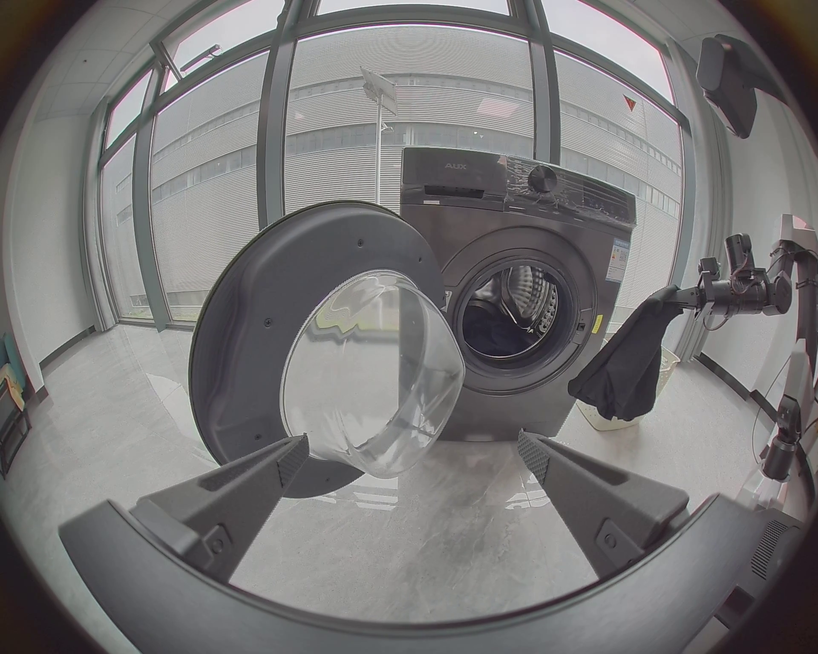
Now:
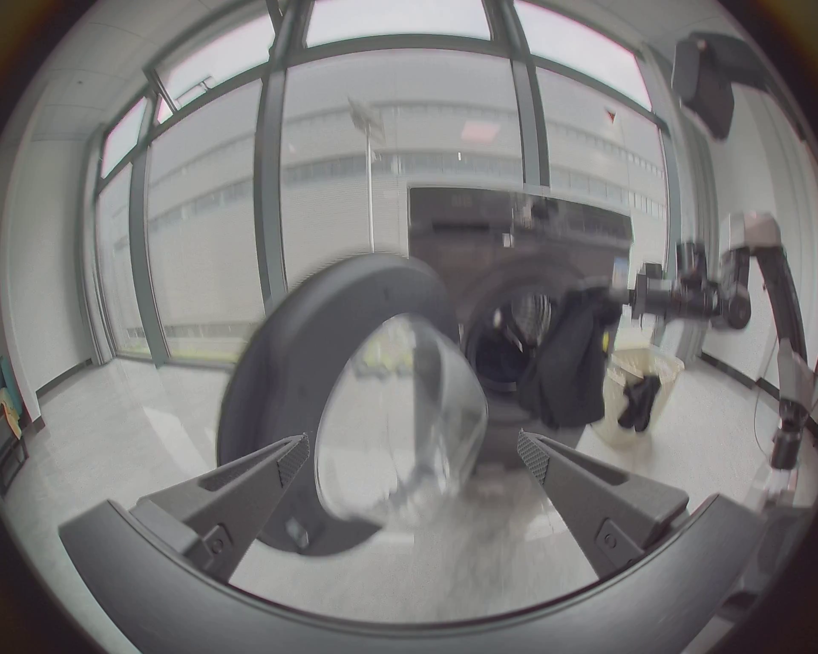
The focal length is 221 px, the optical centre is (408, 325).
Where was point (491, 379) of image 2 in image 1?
[481, 353]
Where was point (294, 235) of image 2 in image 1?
[297, 202]
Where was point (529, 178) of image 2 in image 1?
[539, 156]
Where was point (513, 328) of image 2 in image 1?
[507, 299]
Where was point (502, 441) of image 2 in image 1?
[487, 410]
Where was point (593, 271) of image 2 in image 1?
[592, 249]
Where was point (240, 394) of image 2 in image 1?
[210, 318]
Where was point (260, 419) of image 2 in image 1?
[225, 343]
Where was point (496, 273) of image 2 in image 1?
[488, 241]
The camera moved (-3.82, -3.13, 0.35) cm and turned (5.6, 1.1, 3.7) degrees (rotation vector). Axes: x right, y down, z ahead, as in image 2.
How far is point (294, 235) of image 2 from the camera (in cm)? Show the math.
In image 1: (297, 202)
Lens distortion: too large to triangulate
Depth by eye ≈ 108.9 cm
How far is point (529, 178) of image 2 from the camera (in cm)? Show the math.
In image 1: (539, 156)
Lens distortion: too large to triangulate
Depth by eye ≈ 95.3 cm
